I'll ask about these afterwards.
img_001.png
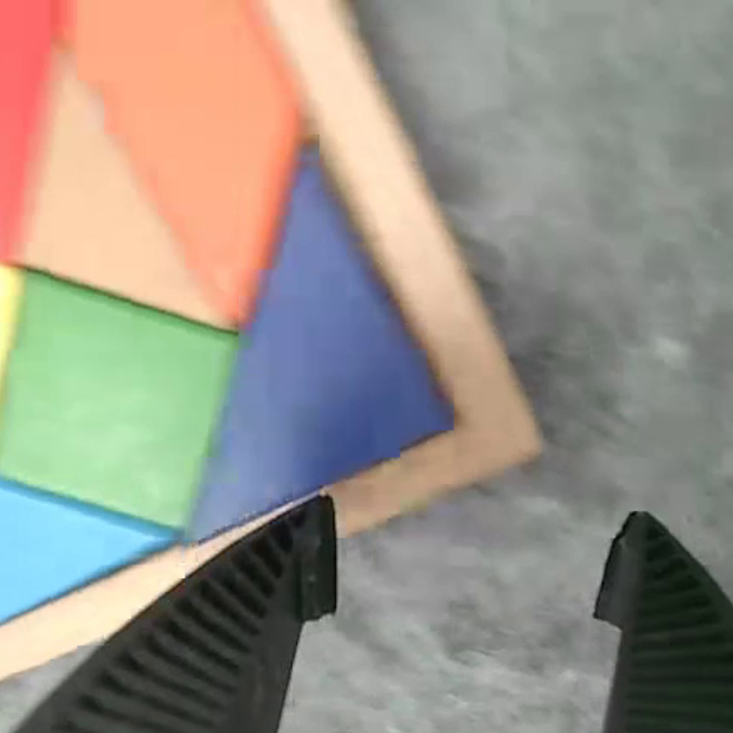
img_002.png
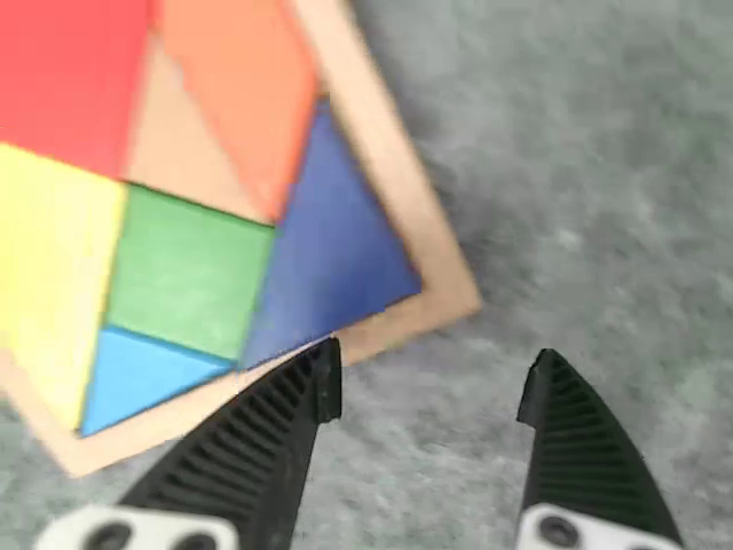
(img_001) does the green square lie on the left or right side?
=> left
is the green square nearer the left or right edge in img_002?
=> left
